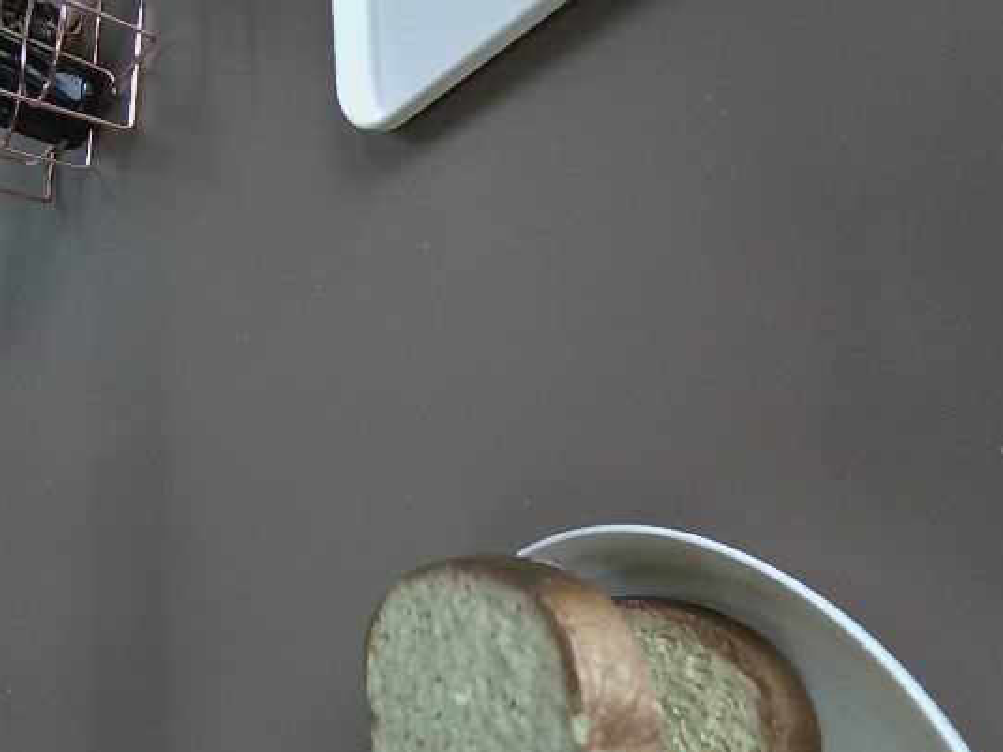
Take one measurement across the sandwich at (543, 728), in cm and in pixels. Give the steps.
True size ~ 10.1 cm
Opposite edges: (372, 728), (816, 728)
Size in the image = 816 - 372 = 444 px
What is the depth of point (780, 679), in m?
0.200
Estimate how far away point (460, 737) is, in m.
0.153
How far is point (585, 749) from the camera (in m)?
0.129
